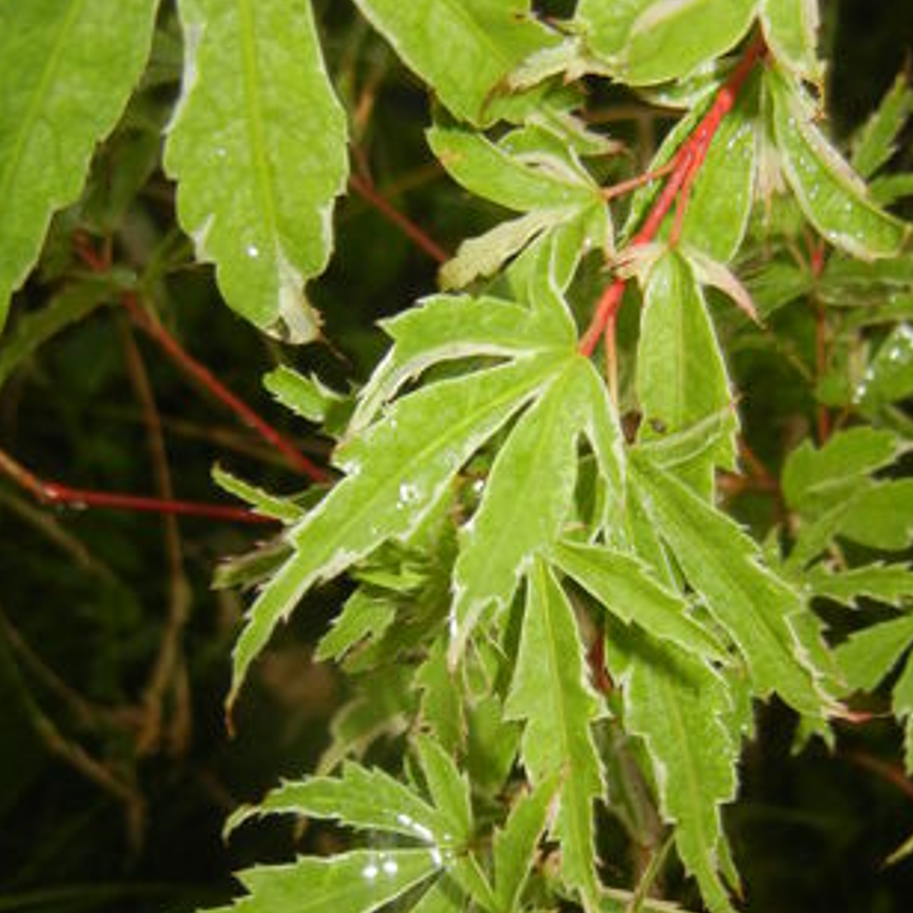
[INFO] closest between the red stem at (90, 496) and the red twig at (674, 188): The red twig
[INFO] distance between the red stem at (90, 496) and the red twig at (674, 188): 9 centimeters
